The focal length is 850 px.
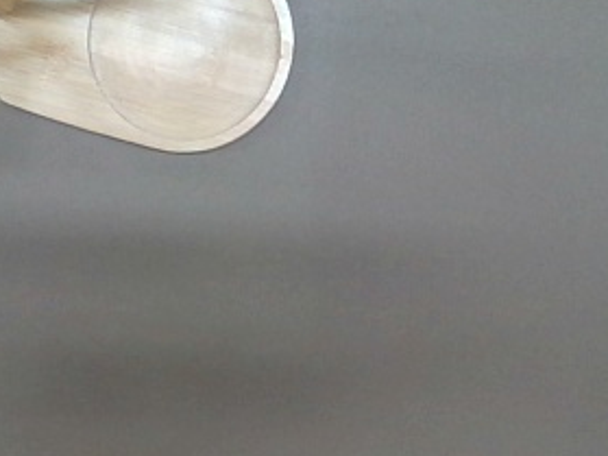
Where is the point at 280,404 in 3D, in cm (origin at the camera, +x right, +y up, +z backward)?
(-1.7, -12.1, -57.5)

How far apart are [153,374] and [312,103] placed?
0.680 feet

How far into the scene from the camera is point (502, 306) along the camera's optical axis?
58.4 centimetres

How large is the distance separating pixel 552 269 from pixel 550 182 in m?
0.058

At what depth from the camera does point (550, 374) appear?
1.957 feet

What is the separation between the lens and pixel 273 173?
54.9 centimetres

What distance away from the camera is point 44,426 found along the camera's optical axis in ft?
1.827

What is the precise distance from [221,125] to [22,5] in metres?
0.142

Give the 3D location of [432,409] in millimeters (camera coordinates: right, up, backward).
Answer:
(87, -124, -590)

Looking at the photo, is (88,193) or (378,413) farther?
(378,413)

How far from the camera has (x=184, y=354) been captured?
561 millimetres

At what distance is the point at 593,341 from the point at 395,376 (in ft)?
0.448

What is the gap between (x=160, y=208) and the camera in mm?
543

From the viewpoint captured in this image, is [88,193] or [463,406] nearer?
[88,193]

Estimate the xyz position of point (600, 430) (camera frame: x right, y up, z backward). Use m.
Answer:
(0.204, -0.141, -0.608)

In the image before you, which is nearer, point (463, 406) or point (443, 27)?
point (443, 27)

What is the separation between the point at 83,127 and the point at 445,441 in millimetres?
325

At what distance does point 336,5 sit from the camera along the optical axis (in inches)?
21.18

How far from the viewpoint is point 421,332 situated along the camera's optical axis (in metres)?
0.580

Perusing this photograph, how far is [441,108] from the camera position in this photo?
557 mm

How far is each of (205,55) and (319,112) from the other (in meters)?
0.081
